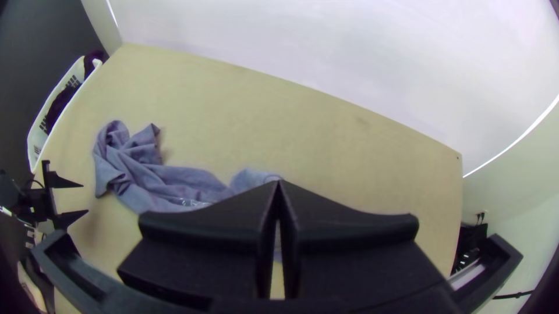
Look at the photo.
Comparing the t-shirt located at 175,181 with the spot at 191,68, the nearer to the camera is the t-shirt located at 175,181.
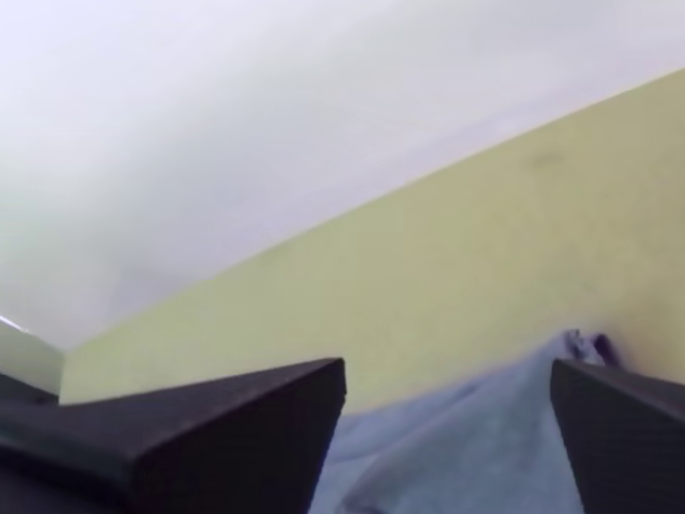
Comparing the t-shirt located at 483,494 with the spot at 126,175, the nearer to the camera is the t-shirt located at 483,494.
